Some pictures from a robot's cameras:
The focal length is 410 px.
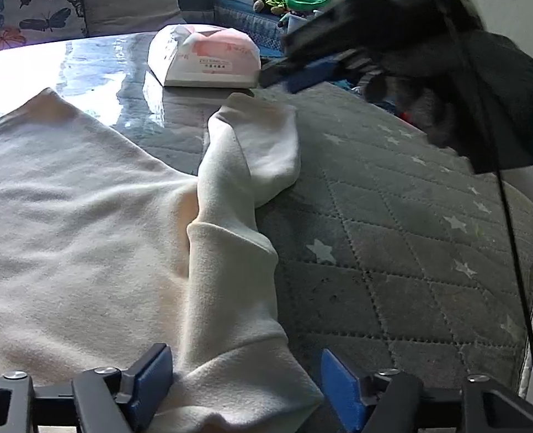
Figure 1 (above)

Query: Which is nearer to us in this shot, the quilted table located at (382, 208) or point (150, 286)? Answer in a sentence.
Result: The closer one is point (150, 286).
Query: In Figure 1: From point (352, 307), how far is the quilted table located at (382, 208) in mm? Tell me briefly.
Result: Looks like 132 millimeters.
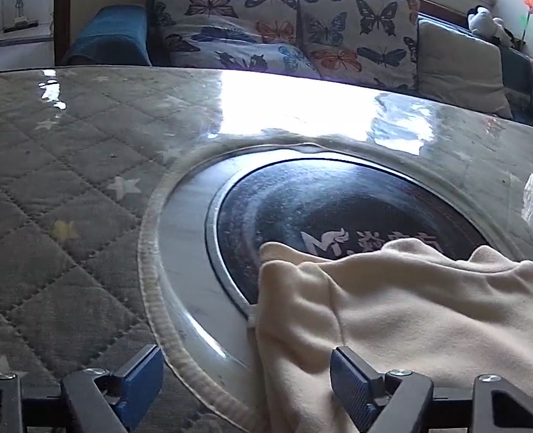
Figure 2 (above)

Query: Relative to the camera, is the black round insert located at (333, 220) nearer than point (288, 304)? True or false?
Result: false
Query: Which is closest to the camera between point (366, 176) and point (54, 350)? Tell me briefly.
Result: Should be point (54, 350).
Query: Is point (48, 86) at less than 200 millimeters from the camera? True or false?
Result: false
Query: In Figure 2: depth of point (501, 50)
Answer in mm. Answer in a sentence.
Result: That's 2034 millimeters.
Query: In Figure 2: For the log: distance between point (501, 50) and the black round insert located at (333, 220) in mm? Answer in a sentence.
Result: The distance is about 2438 millimeters.
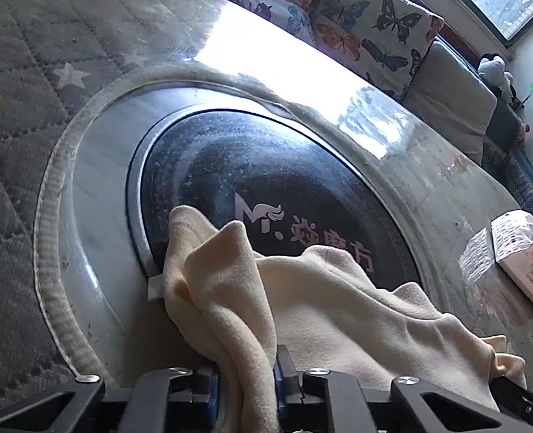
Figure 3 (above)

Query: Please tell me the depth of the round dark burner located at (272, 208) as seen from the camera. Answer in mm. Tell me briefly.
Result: Roughly 259 millimeters.
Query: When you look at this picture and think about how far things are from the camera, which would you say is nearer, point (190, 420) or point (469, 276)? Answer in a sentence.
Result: Point (190, 420) is in front.
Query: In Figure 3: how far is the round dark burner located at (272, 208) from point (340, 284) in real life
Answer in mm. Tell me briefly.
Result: Looks like 74 millimeters.
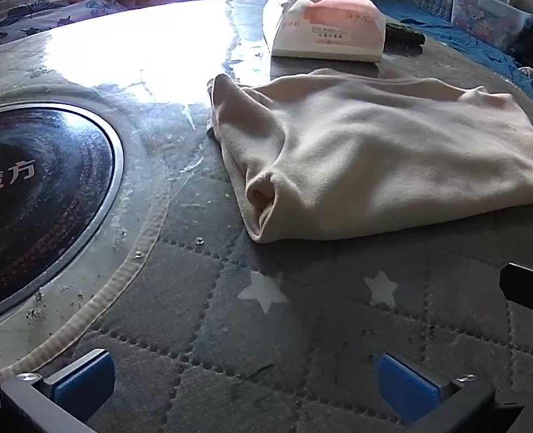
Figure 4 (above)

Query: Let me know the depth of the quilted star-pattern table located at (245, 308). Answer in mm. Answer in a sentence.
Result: That's 185 millimeters.
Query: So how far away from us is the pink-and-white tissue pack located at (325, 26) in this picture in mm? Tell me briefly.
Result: Depth: 382 millimeters.
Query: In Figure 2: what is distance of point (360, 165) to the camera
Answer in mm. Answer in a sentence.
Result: I'd say 375 millimeters.
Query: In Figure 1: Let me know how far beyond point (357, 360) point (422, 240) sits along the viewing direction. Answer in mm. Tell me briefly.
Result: Around 115 millimeters, I think.
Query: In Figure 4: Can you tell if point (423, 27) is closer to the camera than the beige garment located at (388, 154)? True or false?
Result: false
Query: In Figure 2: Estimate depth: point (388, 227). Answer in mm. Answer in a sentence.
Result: It's 304 millimeters away.
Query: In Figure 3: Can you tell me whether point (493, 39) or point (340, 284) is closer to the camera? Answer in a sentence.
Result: Point (340, 284) is nearer the lens.
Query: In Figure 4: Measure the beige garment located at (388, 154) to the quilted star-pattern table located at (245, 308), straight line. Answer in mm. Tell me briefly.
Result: Estimated: 135 millimeters.
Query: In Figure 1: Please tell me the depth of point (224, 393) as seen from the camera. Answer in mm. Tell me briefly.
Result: About 137 millimeters.
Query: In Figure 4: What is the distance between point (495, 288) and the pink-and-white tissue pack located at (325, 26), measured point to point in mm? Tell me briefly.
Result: About 298 millimeters, straight-line.
